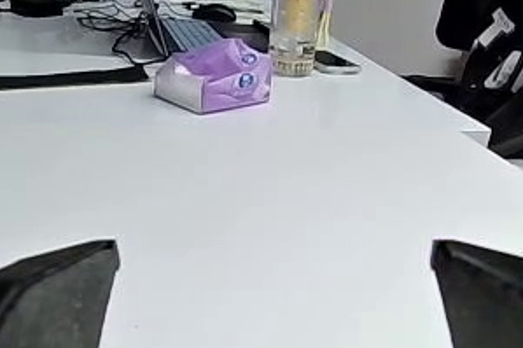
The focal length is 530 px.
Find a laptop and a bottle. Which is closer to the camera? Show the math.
Laptop: at (175, 39), depth ≈ 88.9 cm
Bottle: at (296, 9), depth ≈ 76.5 cm
Depths: 76.5 < 88.9
Closer to the camera: bottle
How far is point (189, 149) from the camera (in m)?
0.518
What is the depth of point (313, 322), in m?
0.305
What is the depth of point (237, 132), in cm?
57.1
